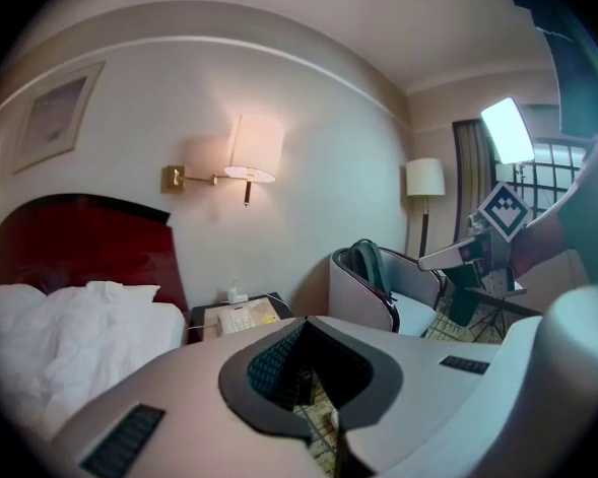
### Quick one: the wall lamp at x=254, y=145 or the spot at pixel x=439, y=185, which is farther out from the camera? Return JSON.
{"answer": "spot at pixel x=439, y=185"}

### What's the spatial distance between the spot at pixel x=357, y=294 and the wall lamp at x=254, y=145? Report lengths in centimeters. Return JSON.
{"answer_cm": 86.4}

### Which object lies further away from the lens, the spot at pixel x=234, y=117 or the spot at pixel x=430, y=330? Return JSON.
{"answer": "spot at pixel x=430, y=330"}

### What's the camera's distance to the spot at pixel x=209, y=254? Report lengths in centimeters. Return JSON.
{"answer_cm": 75.7}

